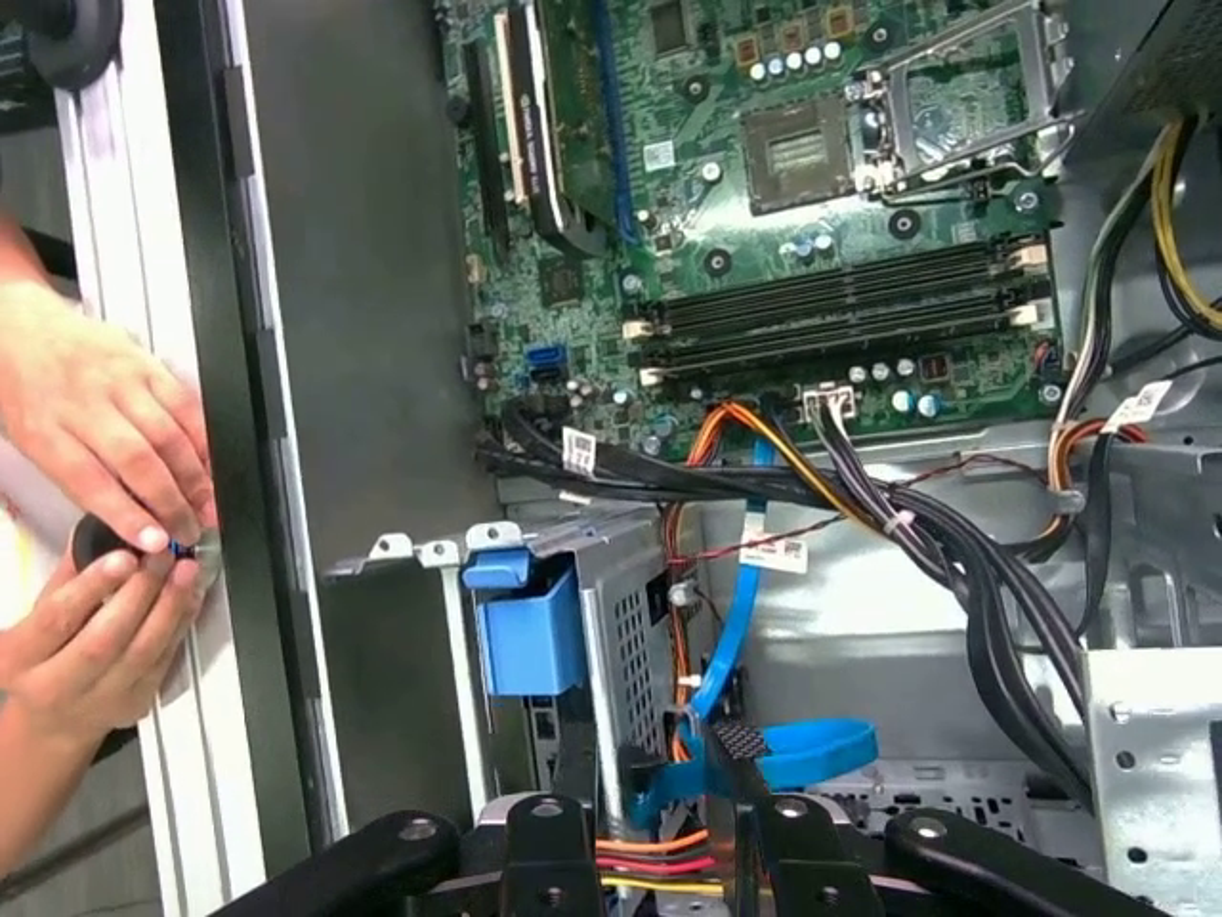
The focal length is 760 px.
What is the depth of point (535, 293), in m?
0.35
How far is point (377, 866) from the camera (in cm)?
9.9
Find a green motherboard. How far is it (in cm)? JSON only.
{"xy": [684, 247], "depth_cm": 32.6}
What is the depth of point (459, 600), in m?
0.21
